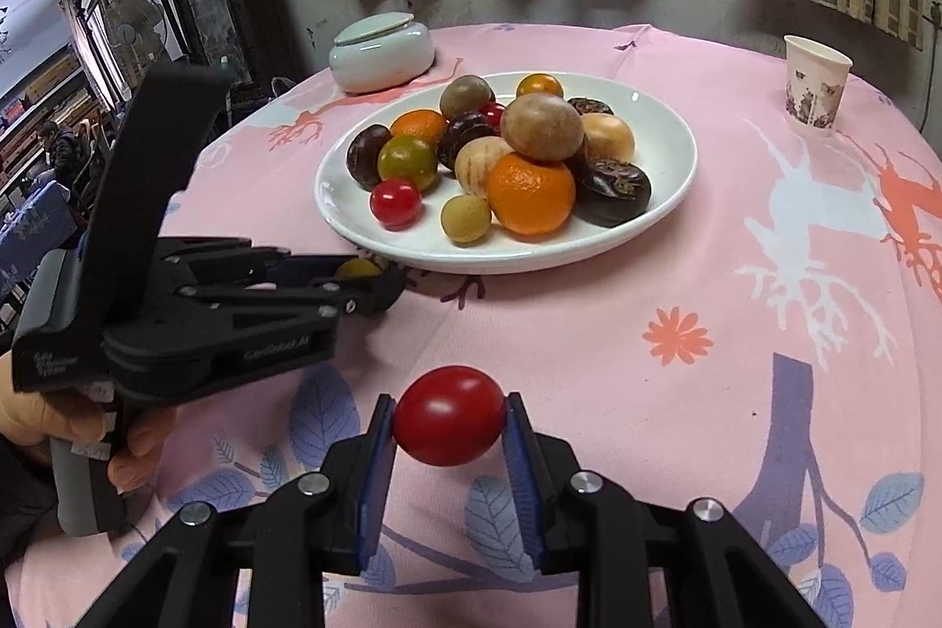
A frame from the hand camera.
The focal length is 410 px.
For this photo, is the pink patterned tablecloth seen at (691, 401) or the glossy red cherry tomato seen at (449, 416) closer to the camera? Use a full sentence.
Depth-wise, of the pink patterned tablecloth seen at (691, 401) and the glossy red cherry tomato seen at (449, 416), the nearer is the glossy red cherry tomato.

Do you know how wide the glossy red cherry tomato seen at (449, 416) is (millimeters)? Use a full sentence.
The estimated width of the glossy red cherry tomato seen at (449, 416) is 30 millimeters.

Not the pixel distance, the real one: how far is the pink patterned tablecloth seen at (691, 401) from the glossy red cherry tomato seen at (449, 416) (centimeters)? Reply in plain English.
Straight-line distance, the pink patterned tablecloth seen at (691, 401) to the glossy red cherry tomato seen at (449, 416): 10.8 centimeters.

